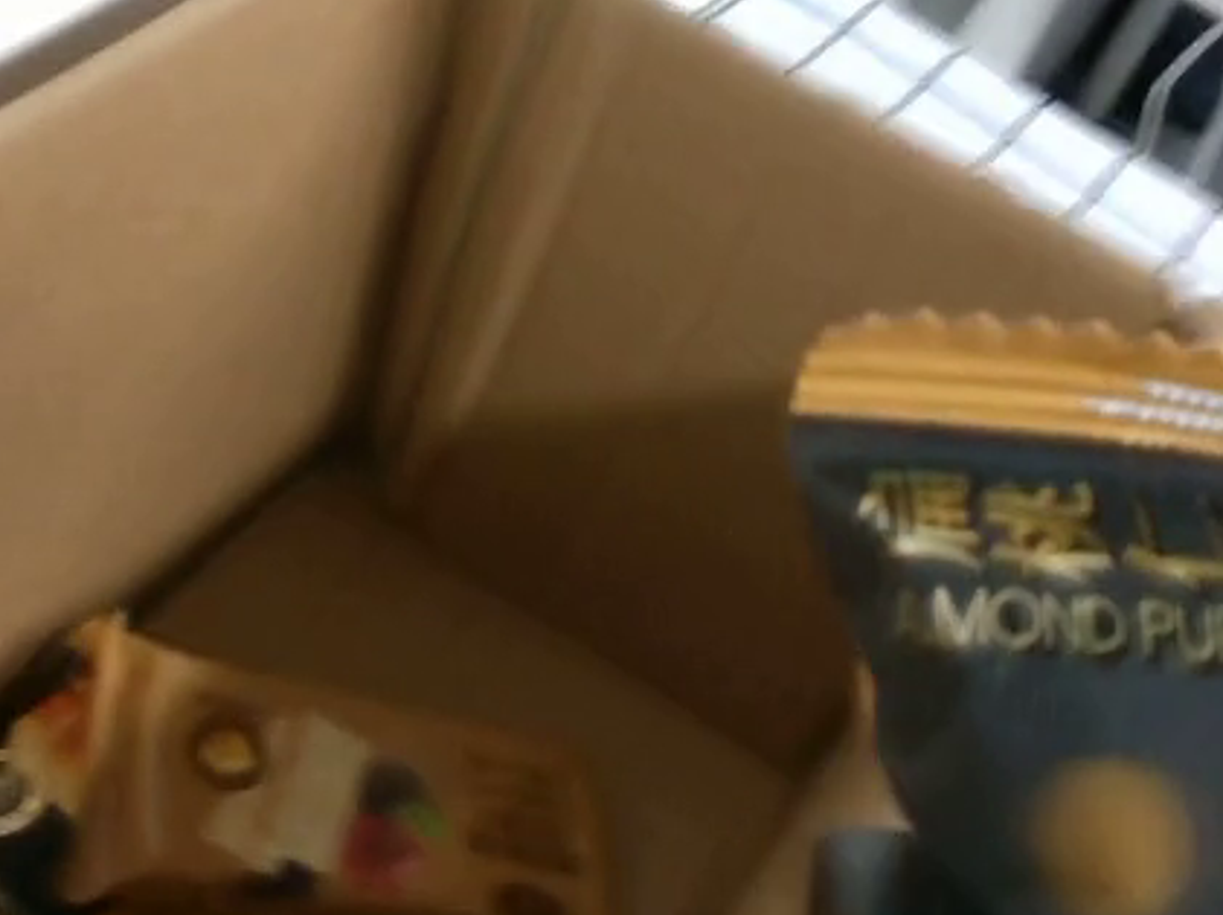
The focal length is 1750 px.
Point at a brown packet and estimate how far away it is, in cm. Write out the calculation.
Pixel: (274, 800)
Opposite edges: (106, 764), (609, 895)
Apparent size = √((609 - 106)² + (895 - 764)²) = 520 px
Physical size ≈ 12.7 cm
Distance = focal length × physical size / apparent size = 1750 × 12.7 / 520 = 42.7 cm
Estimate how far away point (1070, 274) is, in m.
0.360
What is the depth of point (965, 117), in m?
0.712
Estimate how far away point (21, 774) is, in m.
0.408
